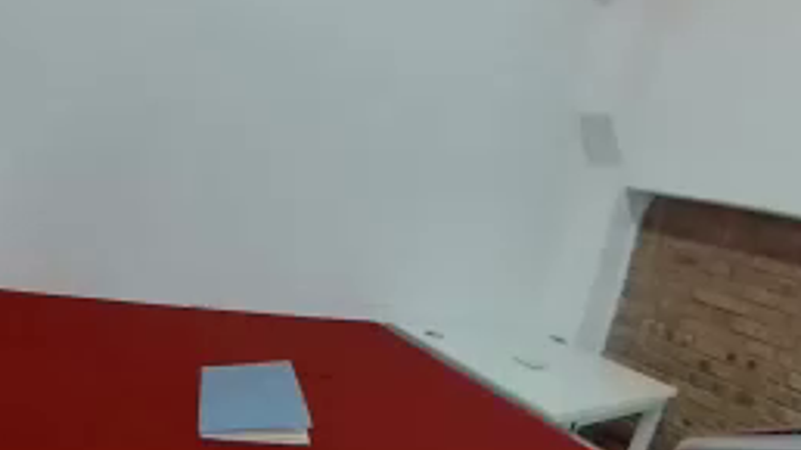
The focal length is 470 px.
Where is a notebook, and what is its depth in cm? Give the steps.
Location: (259, 401)
Edge pixels: (200, 403), (305, 403)
Apparent size = 305 - 200 = 105 px
Real size ~ 15.4 cm
Distance from the camera = focal length * real size / apparent size = 470 * 15.4 / 105 = 68.9 cm
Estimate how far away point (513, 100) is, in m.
1.503
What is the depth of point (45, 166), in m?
0.806
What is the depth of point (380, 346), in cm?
117.9
